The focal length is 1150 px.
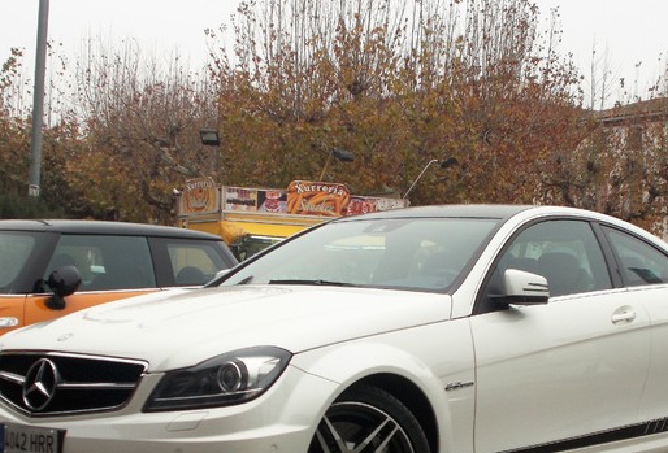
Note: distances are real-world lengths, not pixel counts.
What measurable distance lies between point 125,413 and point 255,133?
27.8m

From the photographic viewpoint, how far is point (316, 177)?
31544 mm

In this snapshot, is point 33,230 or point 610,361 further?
point 33,230

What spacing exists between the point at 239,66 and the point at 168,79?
7778mm

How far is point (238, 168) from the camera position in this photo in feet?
113

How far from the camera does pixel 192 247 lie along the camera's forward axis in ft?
29.1

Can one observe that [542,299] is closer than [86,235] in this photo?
Yes

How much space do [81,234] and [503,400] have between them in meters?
3.91

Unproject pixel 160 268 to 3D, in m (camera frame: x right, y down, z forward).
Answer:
(-1.27, 0.30, 8.48)

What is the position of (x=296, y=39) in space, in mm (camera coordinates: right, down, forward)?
(-1052, -5321, 32876)

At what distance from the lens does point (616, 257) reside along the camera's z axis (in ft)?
20.6

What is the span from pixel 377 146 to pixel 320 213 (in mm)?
8291

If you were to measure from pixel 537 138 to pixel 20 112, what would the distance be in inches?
954

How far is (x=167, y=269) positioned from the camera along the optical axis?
8.52 meters

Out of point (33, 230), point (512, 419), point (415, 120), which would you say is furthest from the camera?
point (415, 120)

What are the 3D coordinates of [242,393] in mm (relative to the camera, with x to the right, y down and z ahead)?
(-332, 608, 4194)

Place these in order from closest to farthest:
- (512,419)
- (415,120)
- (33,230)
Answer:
1. (512,419)
2. (33,230)
3. (415,120)

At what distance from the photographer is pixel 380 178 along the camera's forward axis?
31126 millimetres

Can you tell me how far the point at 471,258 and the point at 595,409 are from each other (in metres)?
1.00

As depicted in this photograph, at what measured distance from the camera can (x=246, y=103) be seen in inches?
1257

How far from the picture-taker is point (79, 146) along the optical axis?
4565 cm

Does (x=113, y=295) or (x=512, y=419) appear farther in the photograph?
(x=113, y=295)

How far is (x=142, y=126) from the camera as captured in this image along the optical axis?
3888 centimetres
